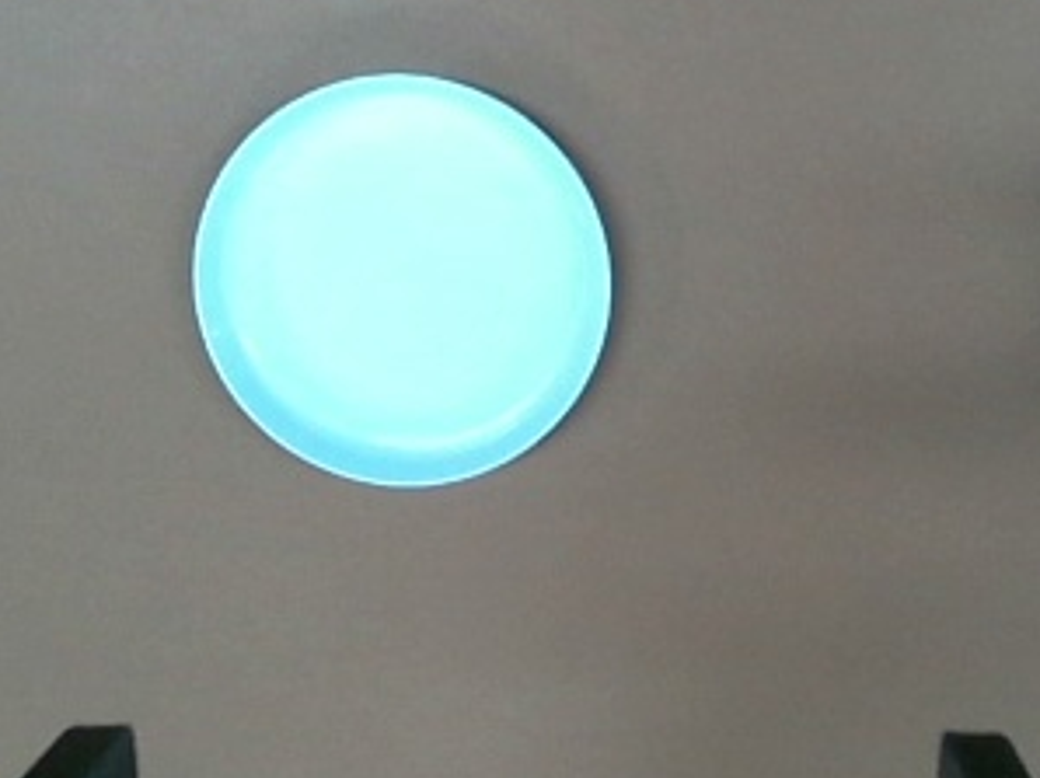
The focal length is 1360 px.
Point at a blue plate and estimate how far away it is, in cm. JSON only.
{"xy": [403, 284], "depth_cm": 61.7}
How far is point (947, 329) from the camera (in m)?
0.619
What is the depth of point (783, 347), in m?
0.623
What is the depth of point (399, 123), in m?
0.601
